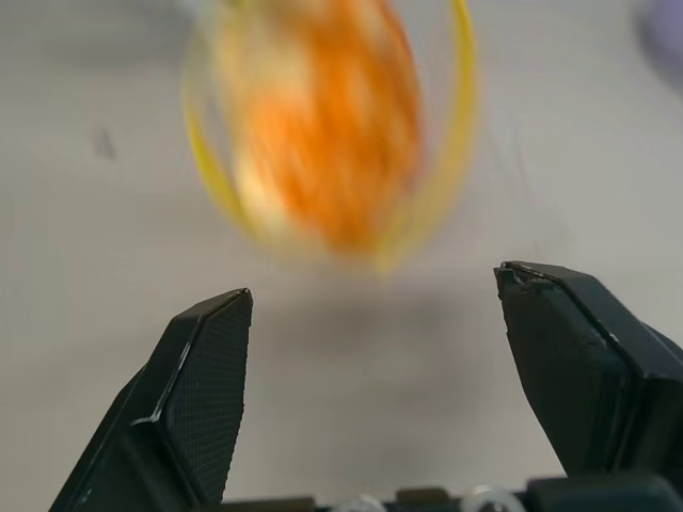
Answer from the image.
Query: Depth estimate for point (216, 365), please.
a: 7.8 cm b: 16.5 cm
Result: a
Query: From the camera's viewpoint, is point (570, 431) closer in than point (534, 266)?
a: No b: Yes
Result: b
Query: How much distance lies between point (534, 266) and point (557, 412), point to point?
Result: 3.1 cm.
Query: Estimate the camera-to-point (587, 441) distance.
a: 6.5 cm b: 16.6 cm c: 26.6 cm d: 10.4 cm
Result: a
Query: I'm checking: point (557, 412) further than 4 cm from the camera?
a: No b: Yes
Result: b
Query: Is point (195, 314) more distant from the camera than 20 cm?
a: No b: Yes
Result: a
